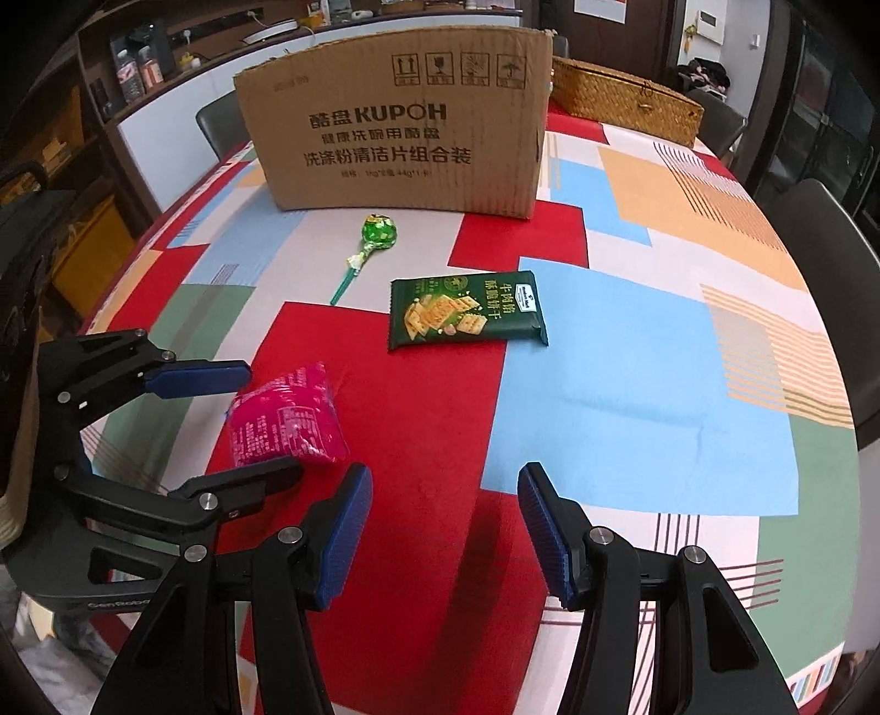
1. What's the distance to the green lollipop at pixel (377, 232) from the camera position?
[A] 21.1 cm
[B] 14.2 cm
[A]
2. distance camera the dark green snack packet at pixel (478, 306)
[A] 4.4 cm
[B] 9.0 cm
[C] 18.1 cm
[C]
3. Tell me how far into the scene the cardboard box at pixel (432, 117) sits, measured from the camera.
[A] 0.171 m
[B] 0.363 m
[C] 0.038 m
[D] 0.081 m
[A]
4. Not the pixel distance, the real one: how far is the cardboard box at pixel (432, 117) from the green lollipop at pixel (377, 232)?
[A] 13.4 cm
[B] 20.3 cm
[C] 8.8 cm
[C]
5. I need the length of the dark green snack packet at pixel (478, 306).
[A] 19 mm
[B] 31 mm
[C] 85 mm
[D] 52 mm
[C]
